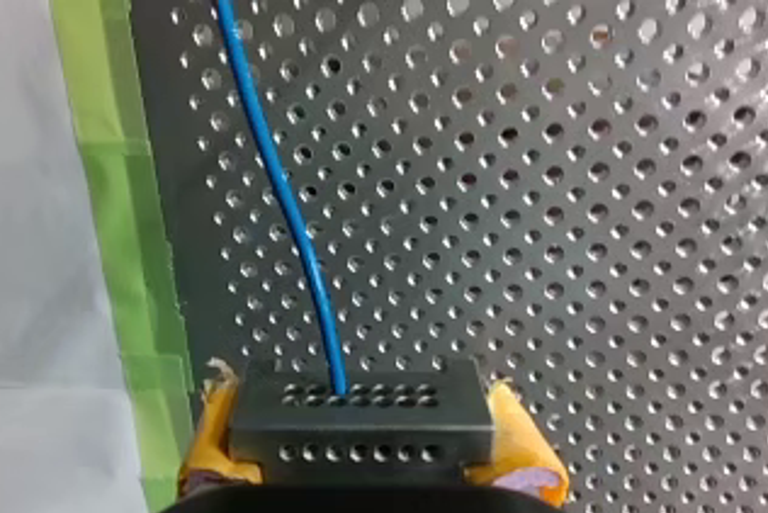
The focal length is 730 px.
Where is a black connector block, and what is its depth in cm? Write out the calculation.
Pixel: (363, 426)
Edges: (232, 421), (492, 421)
Span in pixels = 492 - 232 = 260 px
Actual span ≈ 4.1 cm
Depth = focal length * actual span / span in pixels = 730 * 4.1 / 260 = 11.5 cm
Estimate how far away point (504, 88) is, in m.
0.34
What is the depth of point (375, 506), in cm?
8.6
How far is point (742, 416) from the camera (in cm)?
38.3
